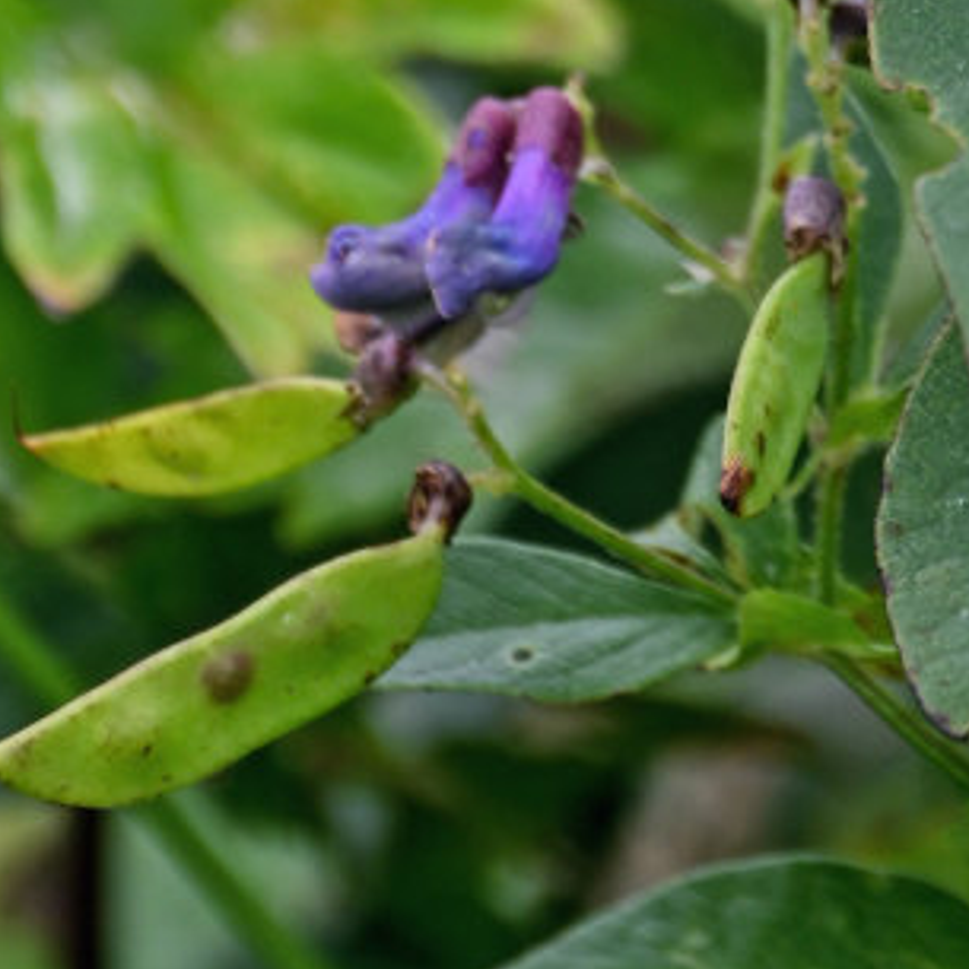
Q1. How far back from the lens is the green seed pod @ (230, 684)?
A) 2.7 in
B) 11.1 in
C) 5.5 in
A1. B) 11.1 in

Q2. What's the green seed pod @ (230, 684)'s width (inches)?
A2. 0.3 in

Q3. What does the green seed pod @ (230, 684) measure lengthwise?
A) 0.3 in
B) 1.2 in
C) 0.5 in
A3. B) 1.2 in

